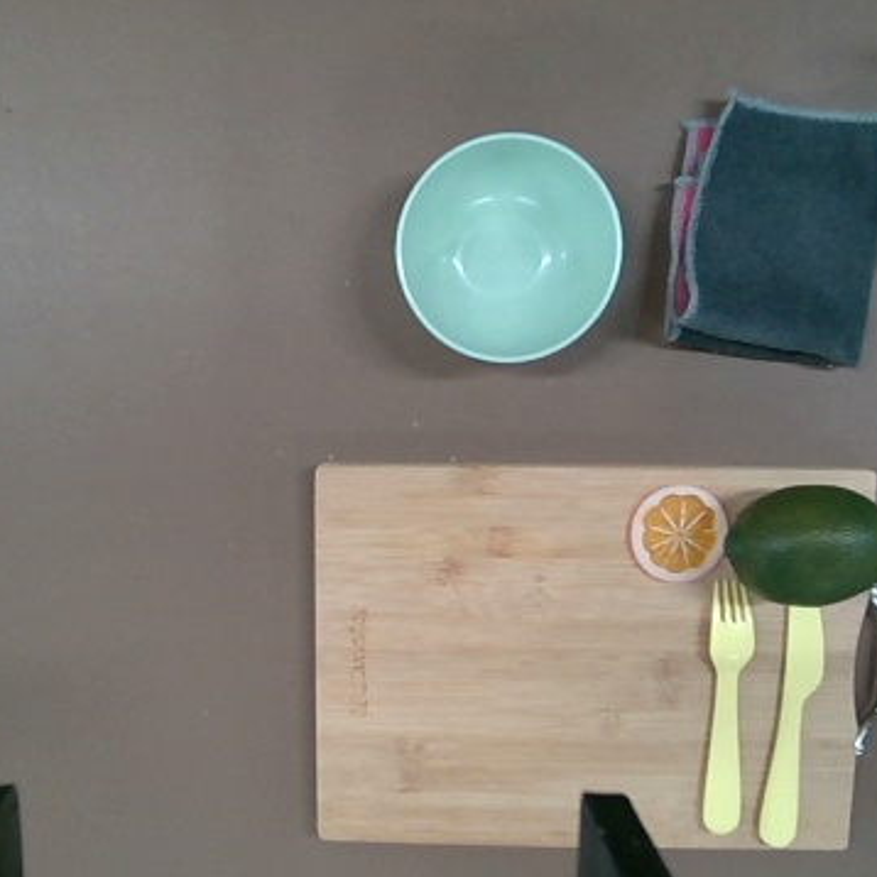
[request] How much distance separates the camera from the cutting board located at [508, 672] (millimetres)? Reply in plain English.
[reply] Relative to the camera, the cutting board located at [508, 672] sits at a depth of 574 mm.
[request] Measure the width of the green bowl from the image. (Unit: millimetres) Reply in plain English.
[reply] The breadth of the green bowl is about 120 mm.
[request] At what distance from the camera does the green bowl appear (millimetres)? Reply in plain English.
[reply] The green bowl appears at a camera distance of 537 mm.
